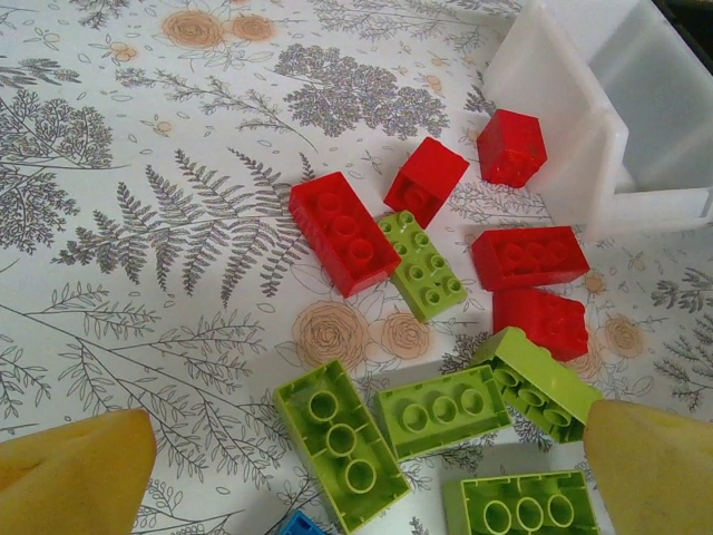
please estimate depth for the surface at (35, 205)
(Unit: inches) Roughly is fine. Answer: 8
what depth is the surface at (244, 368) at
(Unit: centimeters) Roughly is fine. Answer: 21
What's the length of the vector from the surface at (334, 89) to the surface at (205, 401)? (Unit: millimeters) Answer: 225
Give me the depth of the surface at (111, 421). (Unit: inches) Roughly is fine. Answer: 3
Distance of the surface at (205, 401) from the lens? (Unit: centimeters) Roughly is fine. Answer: 19
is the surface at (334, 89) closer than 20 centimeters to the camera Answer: no
